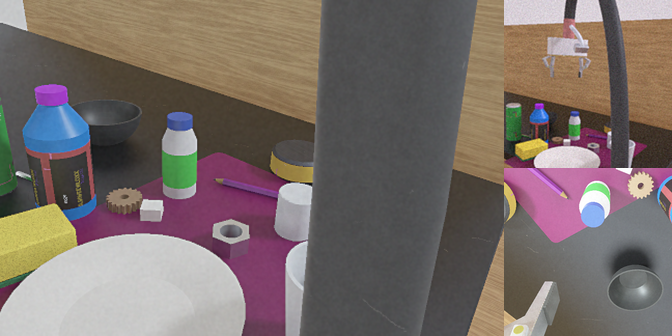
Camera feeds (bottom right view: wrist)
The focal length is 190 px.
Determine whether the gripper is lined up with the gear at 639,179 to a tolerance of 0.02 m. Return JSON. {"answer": false}
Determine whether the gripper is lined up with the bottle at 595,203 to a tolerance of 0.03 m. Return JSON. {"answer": false}
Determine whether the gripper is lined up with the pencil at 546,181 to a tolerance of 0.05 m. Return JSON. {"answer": false}
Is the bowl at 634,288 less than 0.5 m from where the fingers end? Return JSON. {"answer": true}
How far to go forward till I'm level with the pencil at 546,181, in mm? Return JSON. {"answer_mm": 226}
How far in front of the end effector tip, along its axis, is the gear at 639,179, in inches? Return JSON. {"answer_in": 9.0}
